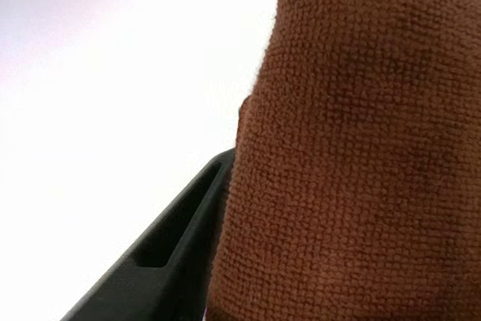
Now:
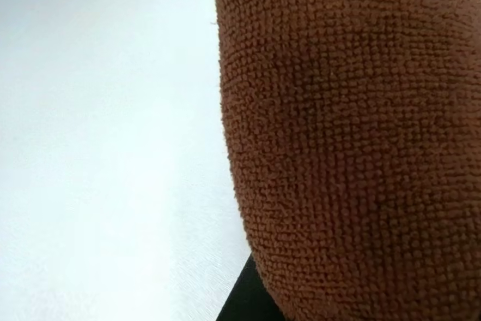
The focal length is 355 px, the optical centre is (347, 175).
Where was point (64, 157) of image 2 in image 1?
[111, 174]
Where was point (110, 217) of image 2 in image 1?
hidden
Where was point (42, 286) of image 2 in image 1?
out of view
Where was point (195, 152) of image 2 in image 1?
hidden
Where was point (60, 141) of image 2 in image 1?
[107, 155]
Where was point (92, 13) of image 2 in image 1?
[143, 1]
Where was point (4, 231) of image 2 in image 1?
[45, 261]
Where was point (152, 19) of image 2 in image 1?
[212, 7]
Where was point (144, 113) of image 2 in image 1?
[201, 123]
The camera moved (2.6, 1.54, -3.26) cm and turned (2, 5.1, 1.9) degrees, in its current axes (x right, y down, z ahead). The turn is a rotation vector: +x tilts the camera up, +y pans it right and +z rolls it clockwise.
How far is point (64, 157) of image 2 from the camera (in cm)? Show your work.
Same point in image 1: (111, 174)
Lens distortion: small
Corrected for the turn = (111, 174) rotated by (-2, -5.1, -1.9) degrees = (63, 196)
Shift in y = 196 − 157 = 39 px
Pixels from centre = 196 − 175 = 21 px
Depth = (focal length × move down − pixels from centre × move ahead) / shift = (355 × 1.54 − 21 × (-3.26)) / 39 = (546.7 − (-68.46)) / 39 = 615.16 / 39 = 15.8 cm
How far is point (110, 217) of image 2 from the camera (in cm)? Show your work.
Same point in image 1: hidden, so can't triangulate
Depth by eye ≈ 15.2 cm
